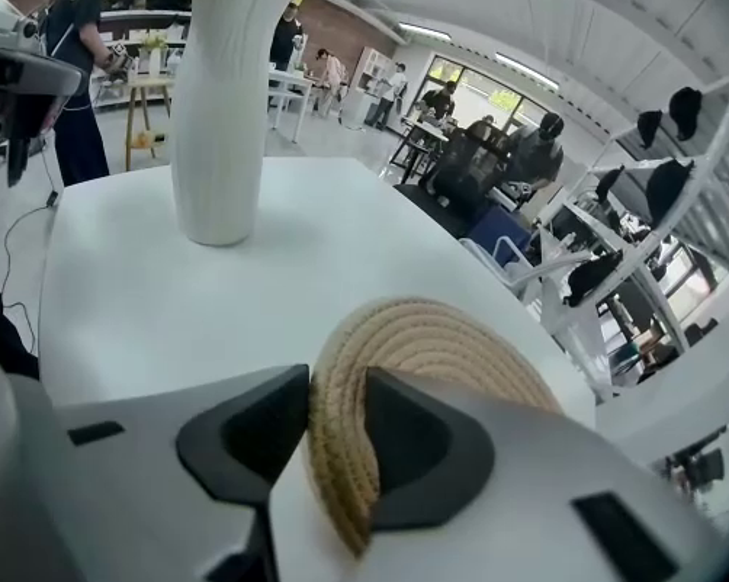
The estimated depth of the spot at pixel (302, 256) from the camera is 24 cm.
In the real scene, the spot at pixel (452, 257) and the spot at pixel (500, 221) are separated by 117 cm, point to point.
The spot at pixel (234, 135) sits 12 cm from the camera.
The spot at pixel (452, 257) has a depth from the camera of 39 cm.
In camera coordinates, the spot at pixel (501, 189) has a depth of 150 cm.
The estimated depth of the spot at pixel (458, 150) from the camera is 136 cm.
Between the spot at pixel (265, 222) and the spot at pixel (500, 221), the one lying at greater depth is the spot at pixel (500, 221).
